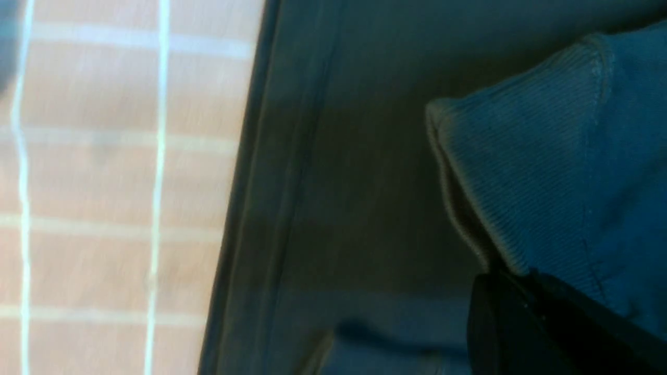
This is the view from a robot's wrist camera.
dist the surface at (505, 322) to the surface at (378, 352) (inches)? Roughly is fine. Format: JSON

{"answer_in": 5}

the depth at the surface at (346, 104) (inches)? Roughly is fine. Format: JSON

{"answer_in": 7}

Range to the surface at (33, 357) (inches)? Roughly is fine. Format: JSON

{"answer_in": 7}

